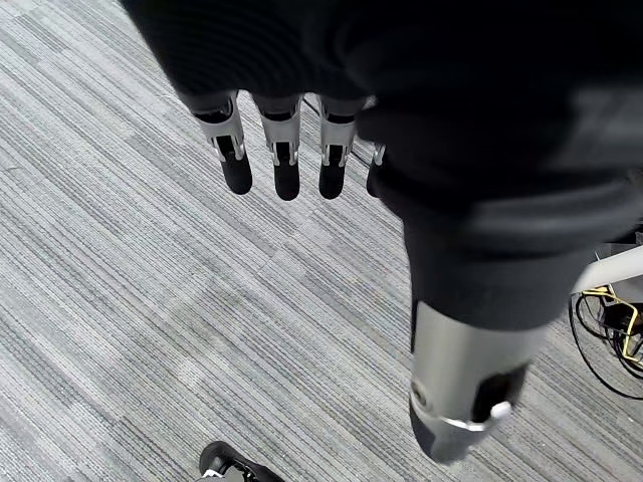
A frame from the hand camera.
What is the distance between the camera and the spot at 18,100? 674 millimeters
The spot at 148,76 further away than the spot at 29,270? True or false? True
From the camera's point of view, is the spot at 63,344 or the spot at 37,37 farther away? The spot at 37,37
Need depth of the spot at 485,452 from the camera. 586 millimeters
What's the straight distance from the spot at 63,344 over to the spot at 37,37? 754 millimeters
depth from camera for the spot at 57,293 557 millimeters
